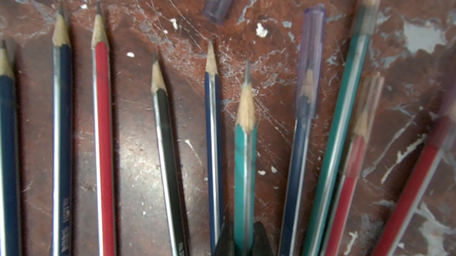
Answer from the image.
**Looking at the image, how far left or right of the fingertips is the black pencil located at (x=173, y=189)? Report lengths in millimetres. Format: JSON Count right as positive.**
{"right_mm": -34}

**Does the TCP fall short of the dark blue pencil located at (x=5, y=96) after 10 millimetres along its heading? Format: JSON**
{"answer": true}

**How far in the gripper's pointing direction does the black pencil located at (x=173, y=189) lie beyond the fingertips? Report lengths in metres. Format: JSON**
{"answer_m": 0.012}

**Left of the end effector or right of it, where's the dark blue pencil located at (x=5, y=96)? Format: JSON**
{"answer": "left"}

